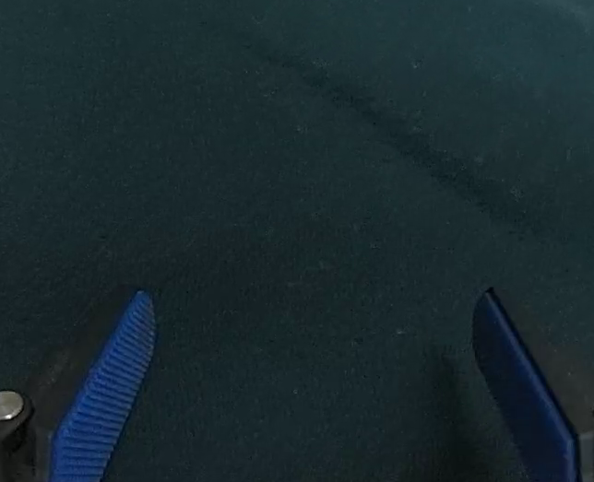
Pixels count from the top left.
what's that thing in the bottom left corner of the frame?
It's one of the gripper's fingers, with a ridged pad on its inner face.
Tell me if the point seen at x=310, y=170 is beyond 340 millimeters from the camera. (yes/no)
No
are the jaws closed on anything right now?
no, they're open and empty
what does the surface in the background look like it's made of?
dark fabric, by the look of it
